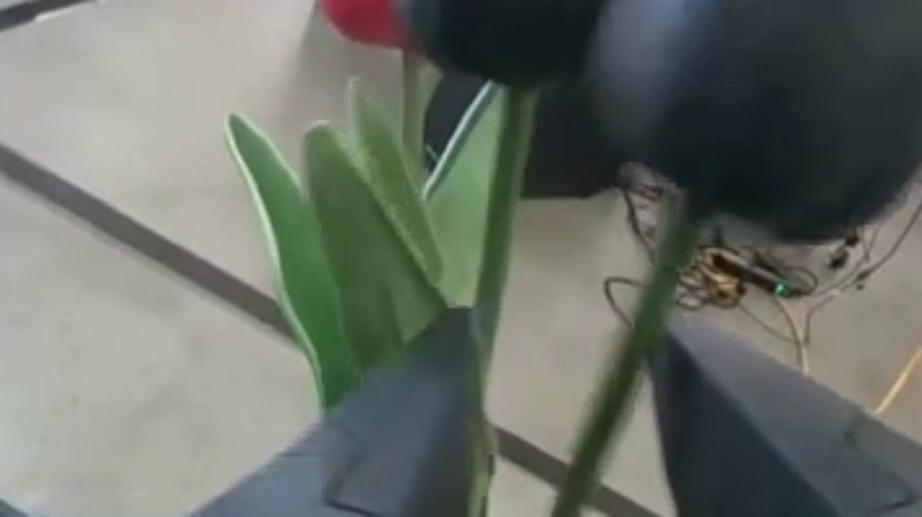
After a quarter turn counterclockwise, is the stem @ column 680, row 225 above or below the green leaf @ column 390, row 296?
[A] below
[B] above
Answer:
B
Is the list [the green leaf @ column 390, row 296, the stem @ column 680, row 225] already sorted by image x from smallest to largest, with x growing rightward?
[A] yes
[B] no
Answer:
A
